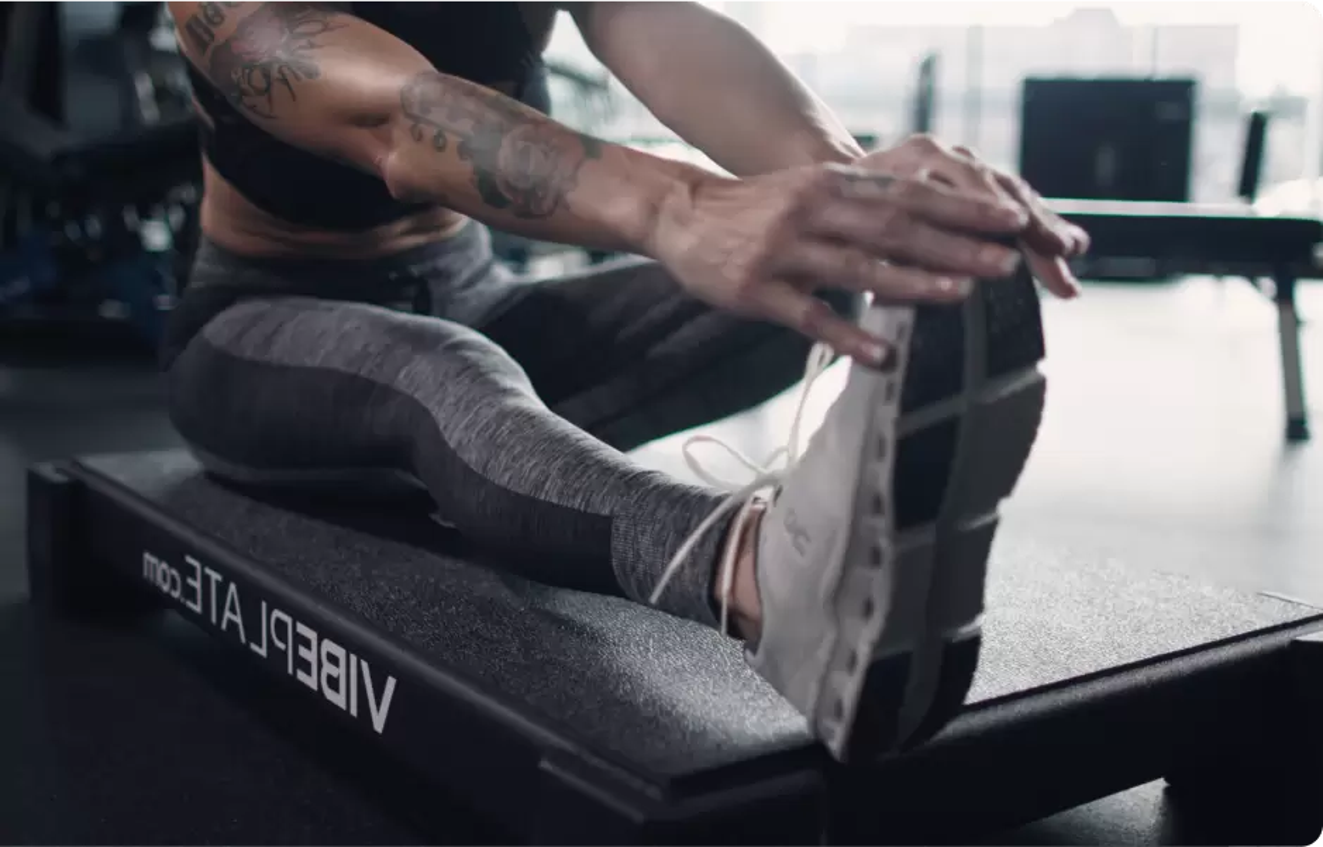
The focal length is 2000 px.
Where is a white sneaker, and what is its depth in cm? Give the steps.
Location: (898, 520)
Edge pixels: (822, 740), (982, 283)
Size in pixels = √((982 - 822)² + (740 - 283)²) = 484 px
Physical size ≈ 24.5 cm
Depth = focal length · physical size / size in pixels = 2000 · 24.5 / 484 = 101.2 cm
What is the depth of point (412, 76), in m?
1.166
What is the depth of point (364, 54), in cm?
119.8
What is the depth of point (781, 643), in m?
1.066
